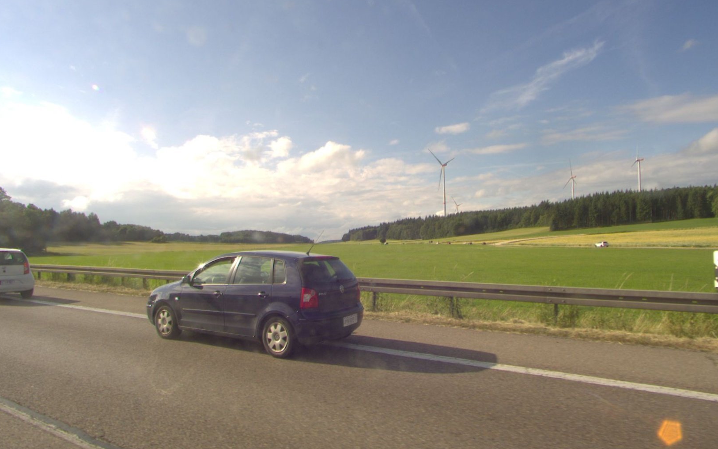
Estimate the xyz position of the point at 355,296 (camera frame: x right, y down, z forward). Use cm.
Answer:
(-5, 102, 636)

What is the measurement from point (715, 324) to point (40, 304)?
14809 millimetres

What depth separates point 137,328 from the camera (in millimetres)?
7933

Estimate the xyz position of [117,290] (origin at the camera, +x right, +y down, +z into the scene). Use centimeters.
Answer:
(-810, 212, 1444)

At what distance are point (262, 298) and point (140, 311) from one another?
222 inches

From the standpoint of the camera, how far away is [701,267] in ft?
163

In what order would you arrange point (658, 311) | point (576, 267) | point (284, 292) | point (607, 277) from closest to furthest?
point (284, 292) < point (658, 311) < point (607, 277) < point (576, 267)

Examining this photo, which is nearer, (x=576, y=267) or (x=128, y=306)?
(x=128, y=306)

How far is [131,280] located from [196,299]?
11.0 meters

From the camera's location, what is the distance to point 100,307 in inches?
426

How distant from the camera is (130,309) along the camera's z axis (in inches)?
411

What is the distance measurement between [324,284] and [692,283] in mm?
38589

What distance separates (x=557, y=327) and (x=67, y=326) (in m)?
9.12

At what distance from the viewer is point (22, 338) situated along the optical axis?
7.01 m

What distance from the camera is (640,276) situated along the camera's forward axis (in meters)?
40.2

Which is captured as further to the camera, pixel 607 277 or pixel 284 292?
pixel 607 277

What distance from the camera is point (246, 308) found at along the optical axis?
20.3ft

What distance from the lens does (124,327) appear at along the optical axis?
26.8 ft

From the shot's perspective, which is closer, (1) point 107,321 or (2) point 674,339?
(2) point 674,339

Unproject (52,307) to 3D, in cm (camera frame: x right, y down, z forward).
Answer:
(-761, 199, 1068)

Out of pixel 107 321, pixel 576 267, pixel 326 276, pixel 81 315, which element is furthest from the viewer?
pixel 576 267

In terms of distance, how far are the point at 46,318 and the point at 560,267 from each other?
191 ft

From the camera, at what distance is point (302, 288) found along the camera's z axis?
5.72 m
